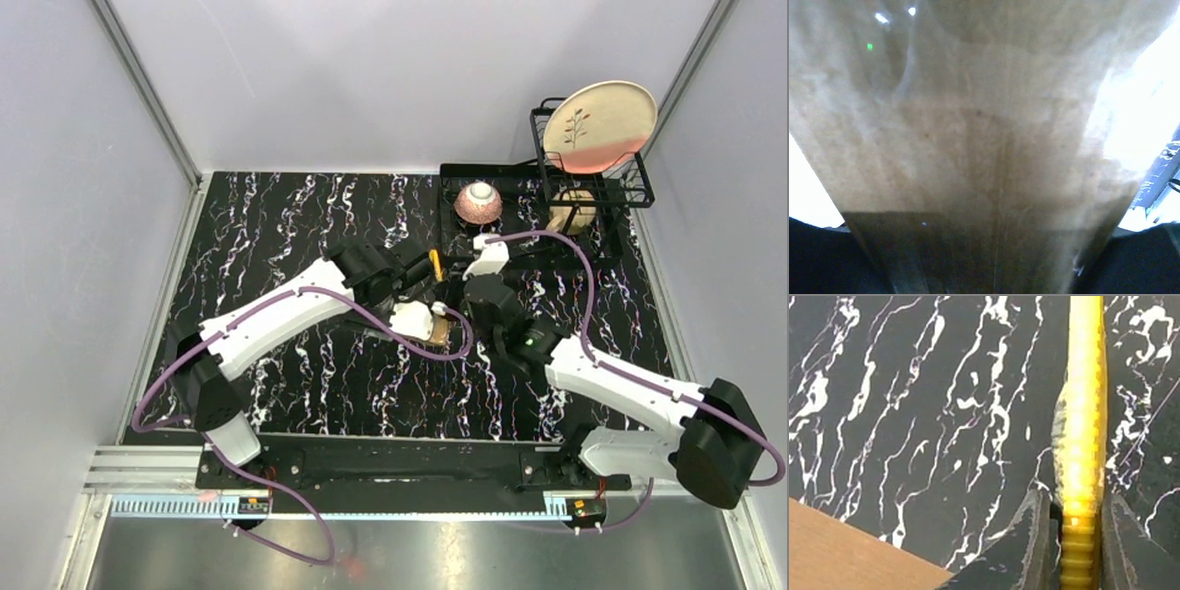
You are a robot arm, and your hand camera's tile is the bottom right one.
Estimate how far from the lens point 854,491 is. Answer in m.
0.457

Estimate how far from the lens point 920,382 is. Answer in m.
0.456

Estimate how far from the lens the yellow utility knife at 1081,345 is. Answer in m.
0.136

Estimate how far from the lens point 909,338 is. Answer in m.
0.476

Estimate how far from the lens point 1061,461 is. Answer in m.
0.135

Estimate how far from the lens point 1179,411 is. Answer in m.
0.331

